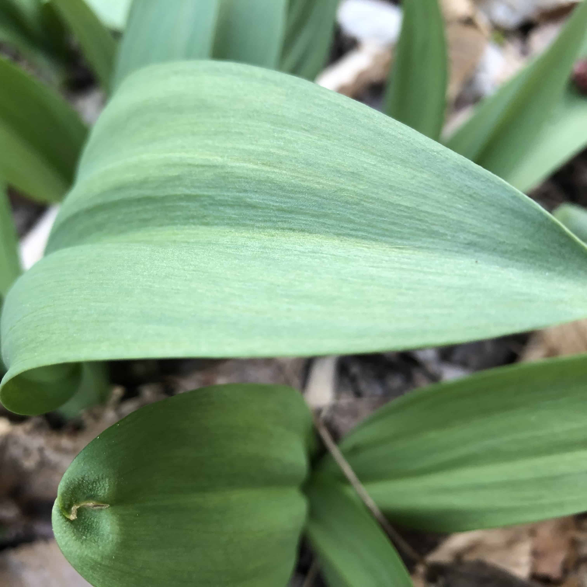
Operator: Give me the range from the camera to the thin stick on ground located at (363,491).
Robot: 18.8 cm
